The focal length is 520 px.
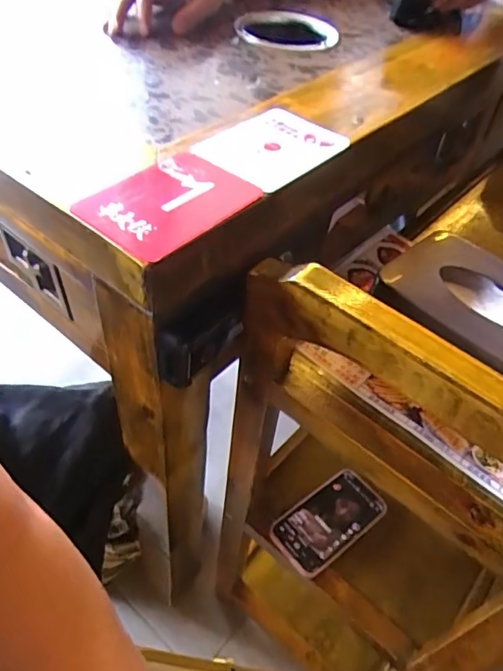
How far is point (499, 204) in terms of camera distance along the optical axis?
0.668 metres

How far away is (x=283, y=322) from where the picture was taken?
0.373m

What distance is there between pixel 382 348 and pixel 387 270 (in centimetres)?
11.9

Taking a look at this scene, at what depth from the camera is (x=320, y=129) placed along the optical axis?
442 millimetres

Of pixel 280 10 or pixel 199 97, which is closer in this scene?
pixel 199 97

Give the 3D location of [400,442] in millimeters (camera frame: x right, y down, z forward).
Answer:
(112, 80, 392)

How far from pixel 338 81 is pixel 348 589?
53.1 cm

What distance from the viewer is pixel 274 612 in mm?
806

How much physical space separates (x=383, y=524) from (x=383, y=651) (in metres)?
0.154

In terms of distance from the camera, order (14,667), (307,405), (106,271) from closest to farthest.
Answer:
1. (14,667)
2. (106,271)
3. (307,405)

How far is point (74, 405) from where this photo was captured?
550 mm

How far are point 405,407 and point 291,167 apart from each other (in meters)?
0.214

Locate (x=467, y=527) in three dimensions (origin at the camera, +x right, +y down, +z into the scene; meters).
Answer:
(0.146, 0.130, 0.352)

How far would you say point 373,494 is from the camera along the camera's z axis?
0.641m

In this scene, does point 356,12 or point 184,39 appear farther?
point 356,12

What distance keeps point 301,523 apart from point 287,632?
0.943 ft

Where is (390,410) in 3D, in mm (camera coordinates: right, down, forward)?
(111, 60, 417)

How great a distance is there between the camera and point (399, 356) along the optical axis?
0.310 meters

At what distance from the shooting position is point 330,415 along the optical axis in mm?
404

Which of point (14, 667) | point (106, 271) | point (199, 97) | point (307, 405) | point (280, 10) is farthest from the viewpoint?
point (280, 10)

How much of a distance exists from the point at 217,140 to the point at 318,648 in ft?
2.417

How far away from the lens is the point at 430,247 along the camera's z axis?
1.380 ft

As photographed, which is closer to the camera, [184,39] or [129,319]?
[129,319]
